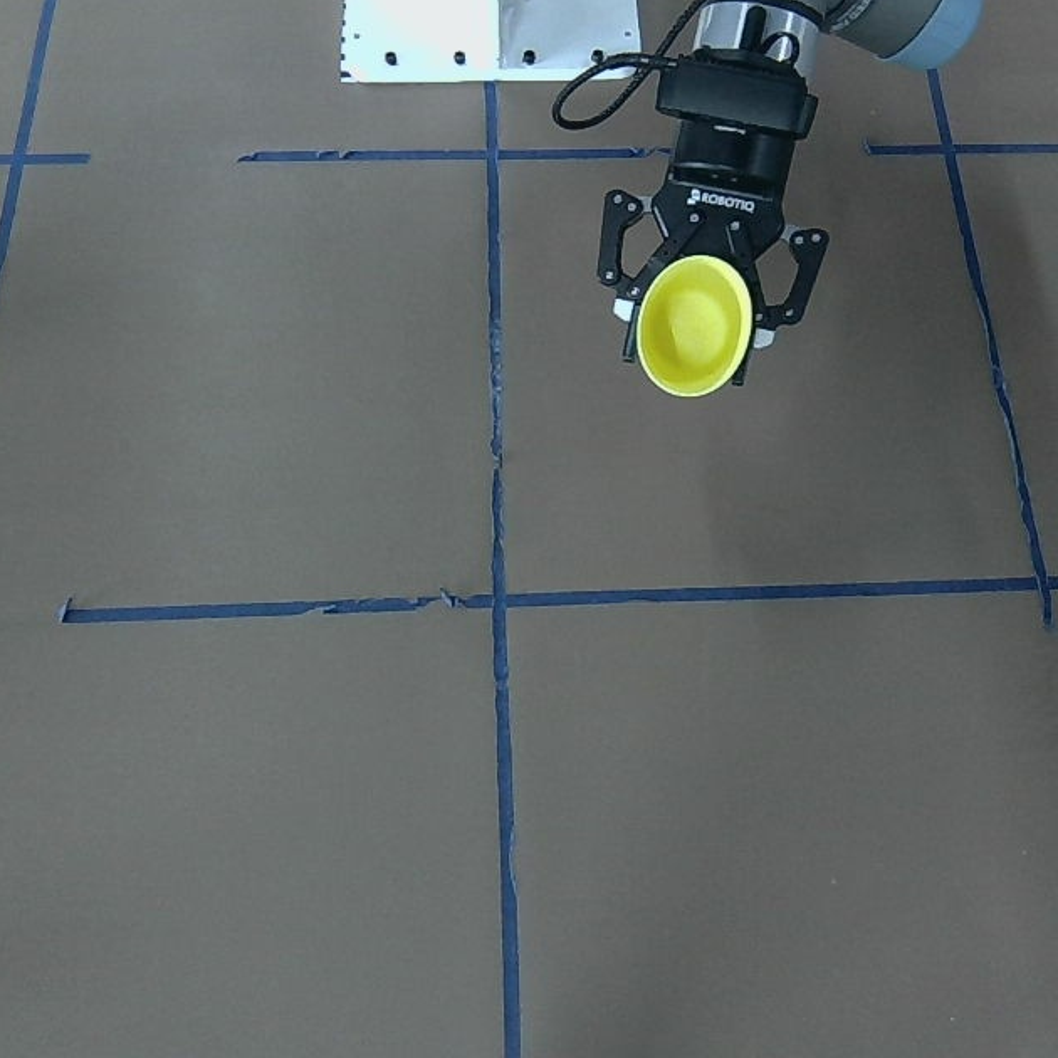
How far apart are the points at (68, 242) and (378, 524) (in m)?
0.360
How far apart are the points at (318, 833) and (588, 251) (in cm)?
49.7
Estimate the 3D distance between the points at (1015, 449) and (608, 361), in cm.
32.4
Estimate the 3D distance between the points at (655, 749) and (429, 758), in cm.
15.5
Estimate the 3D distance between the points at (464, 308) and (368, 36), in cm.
28.8
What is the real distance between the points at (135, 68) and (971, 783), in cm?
89.6
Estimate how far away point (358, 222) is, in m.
0.964
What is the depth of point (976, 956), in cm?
75.3
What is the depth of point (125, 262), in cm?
93.1
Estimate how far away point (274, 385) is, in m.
0.897
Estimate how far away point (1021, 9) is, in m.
1.095
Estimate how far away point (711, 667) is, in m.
0.820
